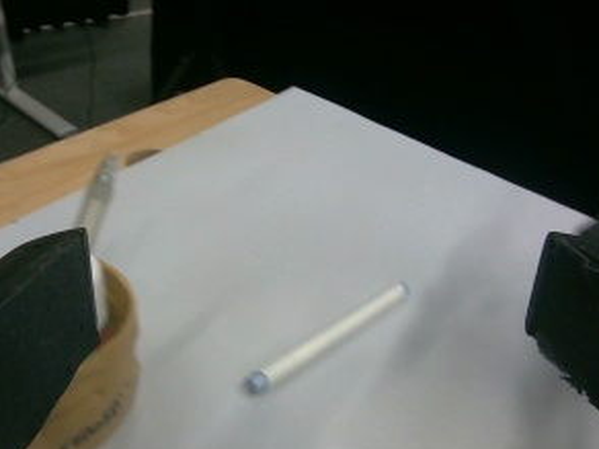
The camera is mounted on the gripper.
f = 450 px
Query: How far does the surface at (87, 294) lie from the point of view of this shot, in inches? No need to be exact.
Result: ~3 inches
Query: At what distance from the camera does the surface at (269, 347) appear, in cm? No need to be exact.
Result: ~28 centimeters
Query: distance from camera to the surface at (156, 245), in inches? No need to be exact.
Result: ~13 inches
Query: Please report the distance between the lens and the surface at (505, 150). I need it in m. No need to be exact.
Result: ~1.05 meters
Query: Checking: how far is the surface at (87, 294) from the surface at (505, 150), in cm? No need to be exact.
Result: ~111 centimeters
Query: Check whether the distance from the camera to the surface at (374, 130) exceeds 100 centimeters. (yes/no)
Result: no
